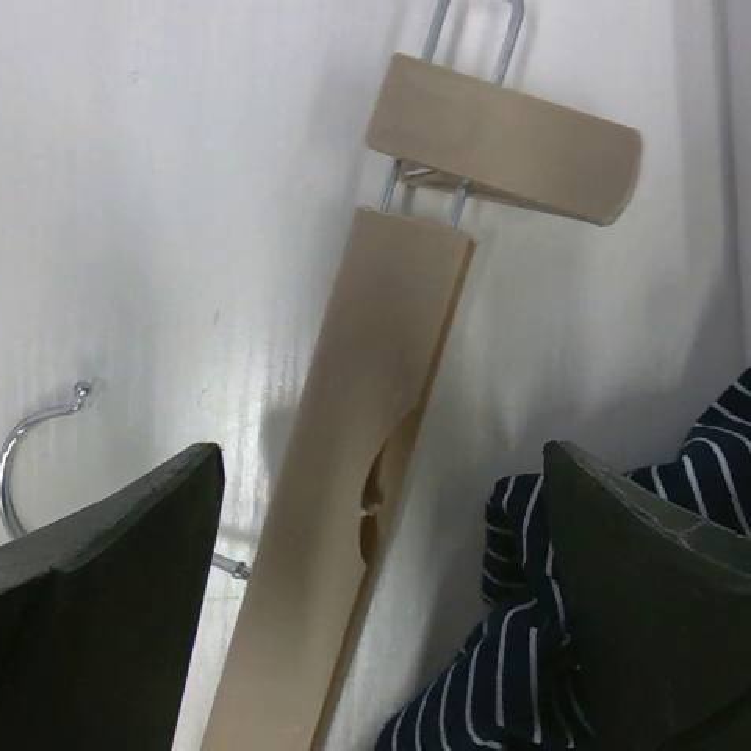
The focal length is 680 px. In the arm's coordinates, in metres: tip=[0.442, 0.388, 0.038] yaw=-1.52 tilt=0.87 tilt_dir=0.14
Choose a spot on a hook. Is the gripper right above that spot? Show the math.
Hook: pixel (5, 492)
Spot straight below the gripper: (379, 452)
Error right in the picture ≈ -0.106 m
Error up in the picture ≈ -0.015 m
Picture right, in the arm's axes = (cos(yaw), sin(yaw)) = (cos(-1.52), sin(-1.52)) = (0.051, -0.999)
Picture up, in the arm's axes = (-sin(yaw), cos(yaw)) = (0.999, 0.051)
Move = error right × picture right + error up × picture up = -0.106 × (0.051, -0.999) + (-0.015) × (0.999, 0.051) = (-0.020, 0.105) m
Target = tip + move = (0.442, 0.388) + (-0.020, 0.105) = (0.422, 0.493) m
Distance to move = √((-0.020)² + 0.105²) = 0.107 m
Lined up (within 0.02 m)? 0.107 ≥ 0.02, so no
